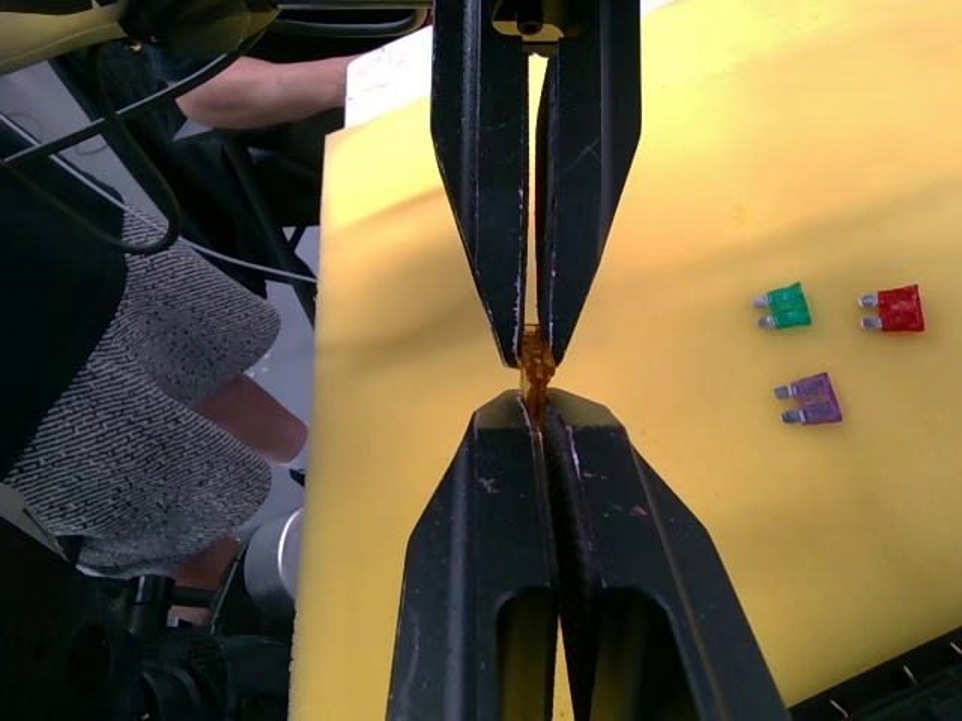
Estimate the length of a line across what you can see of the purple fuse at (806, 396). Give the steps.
Physical size ≈ 1.7 cm
Edge pixels: (801, 379), (814, 424)
Size in the image = √((814 − 801)² + (424 − 379)²) = 47 px
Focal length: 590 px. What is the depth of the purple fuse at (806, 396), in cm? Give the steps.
Distance from the camera = focal length × physical size ÷ size in the image = 590 × 1.7 ÷ 47 = 21.3 cm
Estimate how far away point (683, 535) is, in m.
0.063
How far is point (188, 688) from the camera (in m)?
0.319
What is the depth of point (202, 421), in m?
0.592
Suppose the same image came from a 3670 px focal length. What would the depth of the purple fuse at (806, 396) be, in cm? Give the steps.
Distance from the camera = focal length × physical size ÷ size in the image = 3670 × 1.7 ÷ 47 = 132.7 cm
